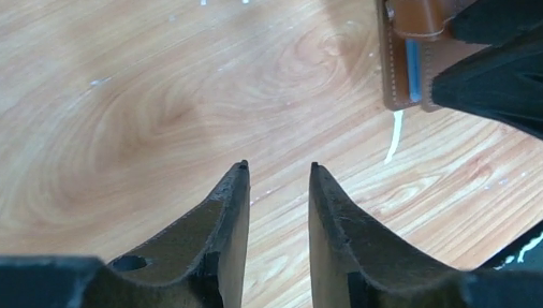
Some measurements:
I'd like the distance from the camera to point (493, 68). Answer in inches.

Depth: 6.3 inches.

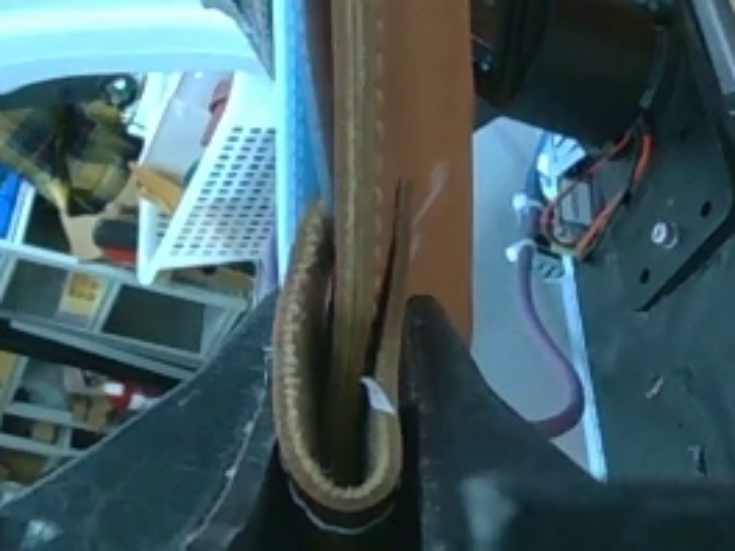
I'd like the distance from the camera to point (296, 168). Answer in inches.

Depth: 4.6 inches.

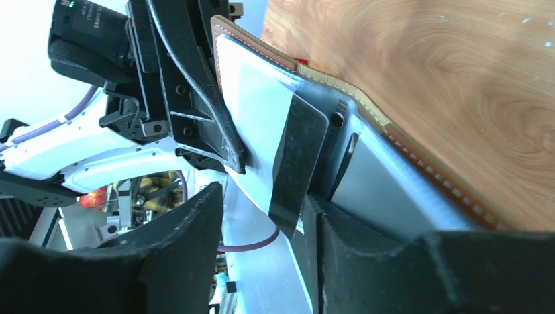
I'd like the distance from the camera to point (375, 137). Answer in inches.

Depth: 3.7 inches.

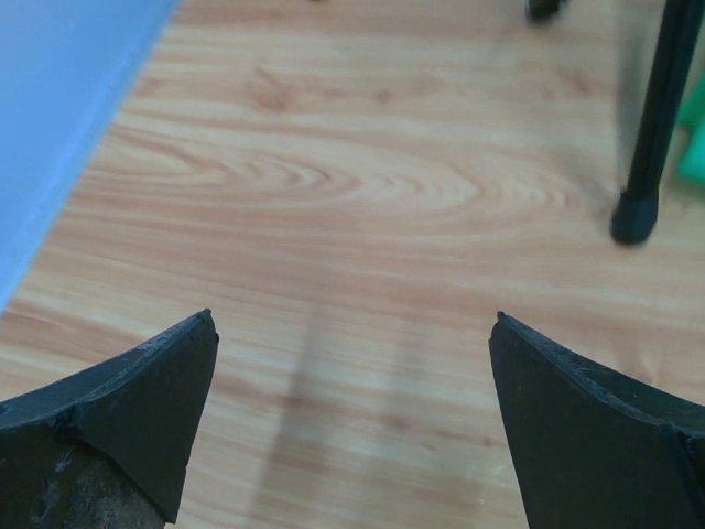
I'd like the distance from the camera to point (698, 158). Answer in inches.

Depth: 8.1 inches.

